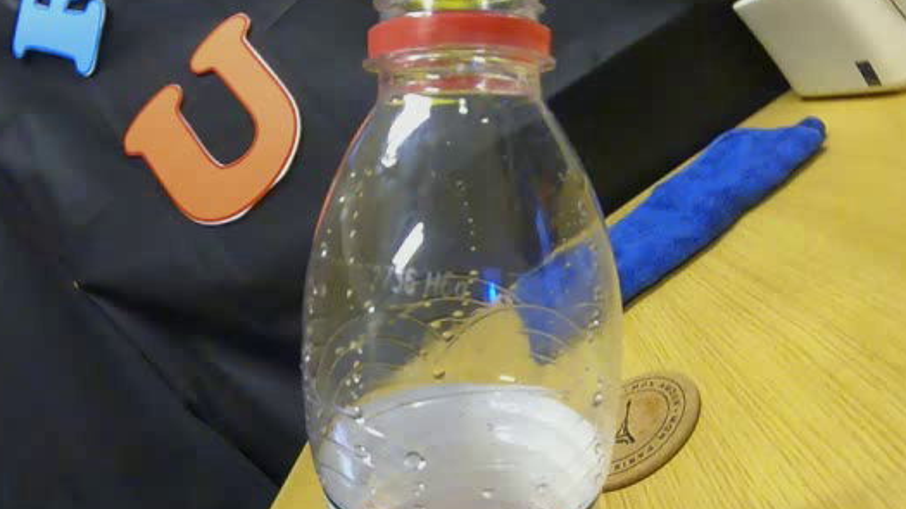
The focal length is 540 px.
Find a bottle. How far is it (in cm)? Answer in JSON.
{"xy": [461, 280], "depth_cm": 8.3}
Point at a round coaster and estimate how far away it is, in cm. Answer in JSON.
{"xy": [660, 392], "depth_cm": 31.0}
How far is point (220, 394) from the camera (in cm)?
79.9
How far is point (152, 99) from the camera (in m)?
0.655
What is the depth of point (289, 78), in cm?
61.2
